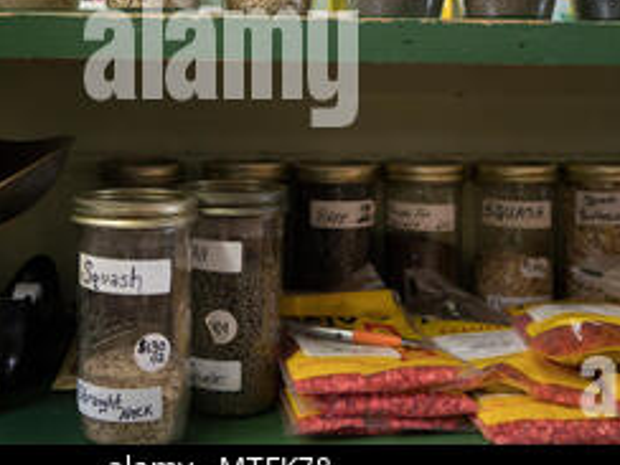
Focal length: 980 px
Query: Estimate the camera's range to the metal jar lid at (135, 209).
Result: The depth is 69.8 cm.
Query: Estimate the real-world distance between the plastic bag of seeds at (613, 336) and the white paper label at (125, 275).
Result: ~38.0 cm
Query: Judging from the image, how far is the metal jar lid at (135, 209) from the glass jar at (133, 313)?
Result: Roughly 7.4 cm.
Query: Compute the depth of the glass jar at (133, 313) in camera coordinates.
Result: I'd say 69.7 cm.
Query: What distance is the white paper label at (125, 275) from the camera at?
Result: Looks like 69.5 cm.
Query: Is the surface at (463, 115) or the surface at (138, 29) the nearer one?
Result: Should be the surface at (138, 29).
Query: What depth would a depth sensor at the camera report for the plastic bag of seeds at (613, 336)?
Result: Roughly 75.5 cm.
